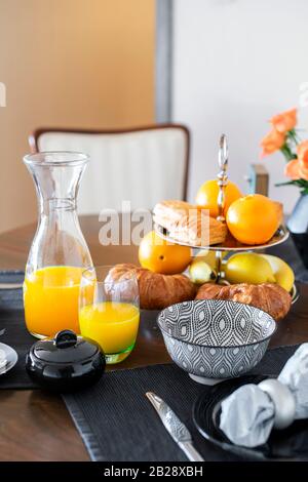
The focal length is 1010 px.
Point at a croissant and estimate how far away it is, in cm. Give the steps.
Location: (251, 296)
Edge pixels: (199, 288), (290, 303)
Apparent size = √((290 - 199)² + (303 - 288)²) = 92 px
Real size ≈ 12.5 cm
Depth = focal length × real size / apparent size = 1010 × 12.5 / 92 = 137.2 cm
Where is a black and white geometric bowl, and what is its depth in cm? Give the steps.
Location: (216, 337)
Edge pixels: (162, 334), (269, 339)
Apparent size = √((269 - 162)² + (339 - 334)²) = 107 px
Real size ≈ 14.0 cm
Depth = focal length × real size / apparent size = 1010 × 14.0 / 107 = 132.1 cm
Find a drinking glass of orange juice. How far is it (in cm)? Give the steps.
Location: (109, 311)
Edge pixels: (102, 267), (118, 362)
Apparent size = √((118 - 102)² + (362 - 267)²) = 96 px
Real size ≈ 12.7 cm
Depth = focal length × real size / apparent size = 1010 × 12.7 / 96 = 133.6 cm
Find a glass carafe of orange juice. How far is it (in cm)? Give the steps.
Location: (54, 244)
Edge pixels: (50, 334), (59, 152)
Apparent size = √((59 - 50)² + (334 - 152)²) = 182 px
Real size ≈ 25.3 cm
Depth = focal length × real size / apparent size = 1010 × 25.3 / 182 = 140.4 cm
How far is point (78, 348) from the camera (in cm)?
125.7
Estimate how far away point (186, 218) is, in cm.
148.2
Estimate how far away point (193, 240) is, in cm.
145.0
